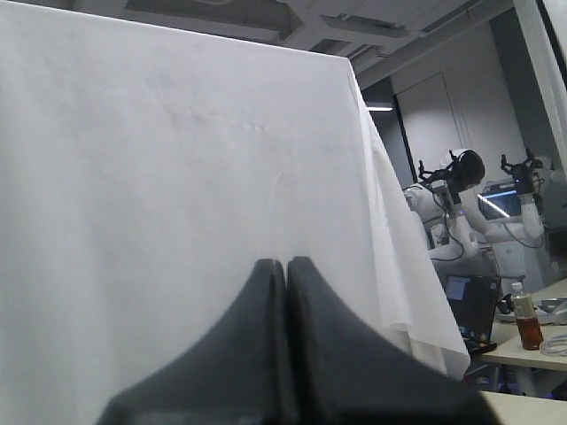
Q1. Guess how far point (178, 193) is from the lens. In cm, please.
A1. 88.4 cm

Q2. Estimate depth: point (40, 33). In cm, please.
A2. 79.3 cm

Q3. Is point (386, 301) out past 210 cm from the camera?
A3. no

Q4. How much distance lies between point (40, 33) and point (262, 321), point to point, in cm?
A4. 88.9 cm

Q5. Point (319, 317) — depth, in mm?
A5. 83 mm

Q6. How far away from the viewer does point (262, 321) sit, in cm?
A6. 8.1 cm

